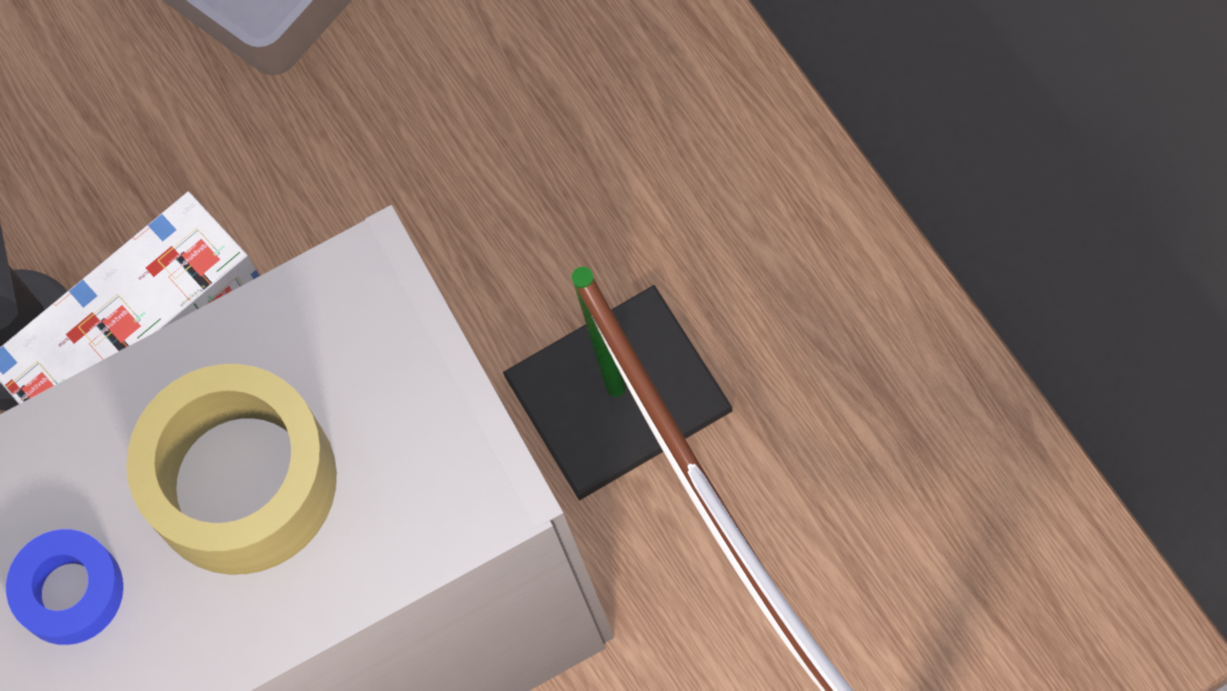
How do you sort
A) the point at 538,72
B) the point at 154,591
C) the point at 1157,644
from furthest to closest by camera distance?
the point at 538,72, the point at 1157,644, the point at 154,591

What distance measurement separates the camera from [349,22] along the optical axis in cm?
193.5

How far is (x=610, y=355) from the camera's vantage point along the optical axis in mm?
1728

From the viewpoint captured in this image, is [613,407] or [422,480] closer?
[422,480]

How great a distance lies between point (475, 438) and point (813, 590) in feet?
1.10

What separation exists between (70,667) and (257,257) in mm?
455

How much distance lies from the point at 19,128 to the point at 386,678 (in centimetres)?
57.5

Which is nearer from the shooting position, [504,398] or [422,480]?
[422,480]

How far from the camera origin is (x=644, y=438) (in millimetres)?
1787

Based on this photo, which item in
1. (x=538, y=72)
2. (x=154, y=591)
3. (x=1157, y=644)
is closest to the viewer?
(x=154, y=591)

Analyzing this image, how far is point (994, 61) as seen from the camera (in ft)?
7.00

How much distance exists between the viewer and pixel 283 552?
148.9cm

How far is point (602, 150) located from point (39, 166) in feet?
1.32

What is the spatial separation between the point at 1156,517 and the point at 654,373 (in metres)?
0.83

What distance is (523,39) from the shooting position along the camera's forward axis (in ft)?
6.28

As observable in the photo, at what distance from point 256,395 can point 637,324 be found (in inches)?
15.50

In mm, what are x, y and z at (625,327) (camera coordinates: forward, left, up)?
(1816, -8, 12)

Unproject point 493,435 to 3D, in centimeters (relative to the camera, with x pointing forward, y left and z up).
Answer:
(151.5, 6.7, -5.0)

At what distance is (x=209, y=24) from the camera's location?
6.283 ft

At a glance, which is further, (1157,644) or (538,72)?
(538,72)

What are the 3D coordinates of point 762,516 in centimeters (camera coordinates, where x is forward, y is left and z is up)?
(177.6, -9.7, -11.2)

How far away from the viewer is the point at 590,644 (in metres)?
1.73

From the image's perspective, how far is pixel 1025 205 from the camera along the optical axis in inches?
89.93
